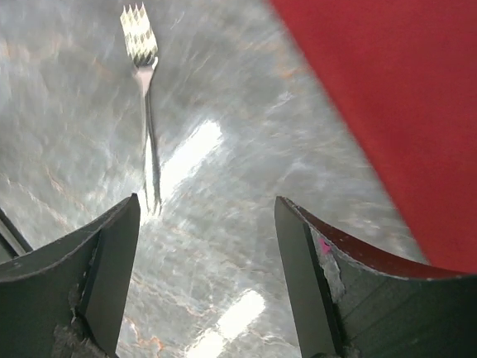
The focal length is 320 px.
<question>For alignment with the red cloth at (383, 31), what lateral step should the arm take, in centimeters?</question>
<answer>14.9 centimeters to the right</answer>
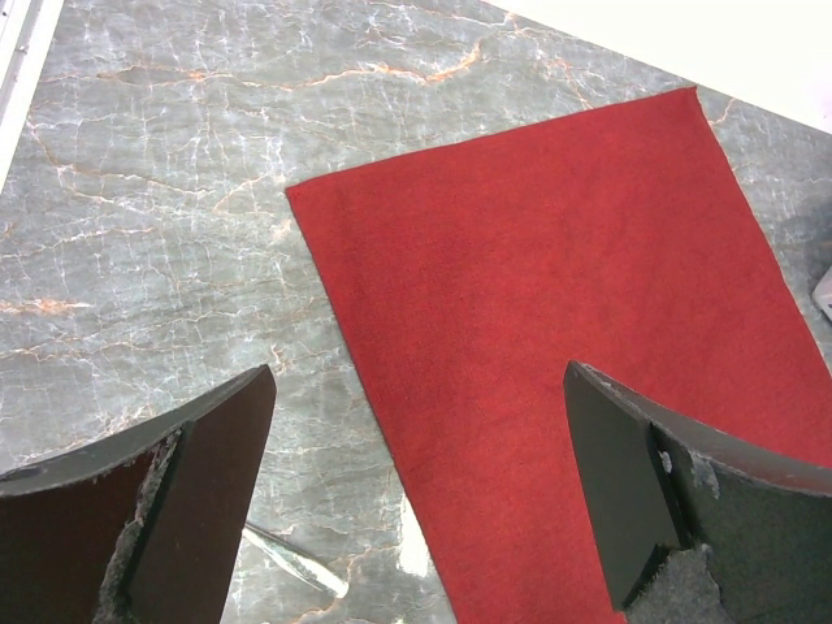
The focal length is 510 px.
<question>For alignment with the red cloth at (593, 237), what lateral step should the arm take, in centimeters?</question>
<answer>16.9 centimeters to the right</answer>
